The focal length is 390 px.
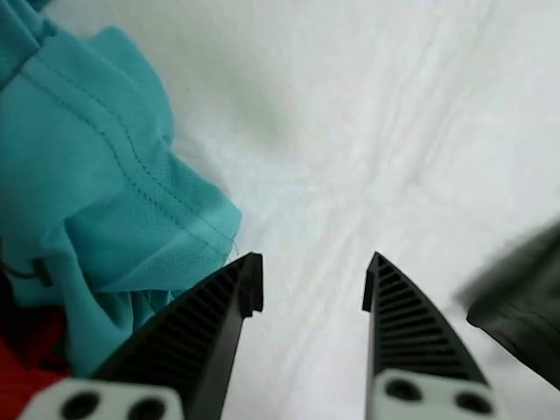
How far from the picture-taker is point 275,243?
0.174 meters

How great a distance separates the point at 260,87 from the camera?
0.480 feet

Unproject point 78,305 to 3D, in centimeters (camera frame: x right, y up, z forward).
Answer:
(-6.2, -2.9, 12.2)

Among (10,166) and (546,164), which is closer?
(10,166)

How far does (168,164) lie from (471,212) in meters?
0.125

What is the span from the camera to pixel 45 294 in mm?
127

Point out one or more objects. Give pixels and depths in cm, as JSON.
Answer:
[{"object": "teal shirt", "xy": [96, 174], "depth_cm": 11.5}]

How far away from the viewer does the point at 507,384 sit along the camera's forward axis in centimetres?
21.0

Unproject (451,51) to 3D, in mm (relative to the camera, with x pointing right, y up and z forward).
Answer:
(62, 57, 142)

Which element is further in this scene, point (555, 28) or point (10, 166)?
point (555, 28)

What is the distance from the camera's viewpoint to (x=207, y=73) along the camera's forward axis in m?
0.144

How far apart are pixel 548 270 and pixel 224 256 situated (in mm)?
142

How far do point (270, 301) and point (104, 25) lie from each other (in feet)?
0.428

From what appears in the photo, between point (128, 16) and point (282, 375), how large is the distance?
17.6cm

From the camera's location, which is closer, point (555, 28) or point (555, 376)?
point (555, 28)

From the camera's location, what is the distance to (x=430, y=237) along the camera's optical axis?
17.3 cm

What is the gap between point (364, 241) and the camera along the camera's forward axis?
0.174 metres

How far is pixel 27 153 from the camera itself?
0.105 metres
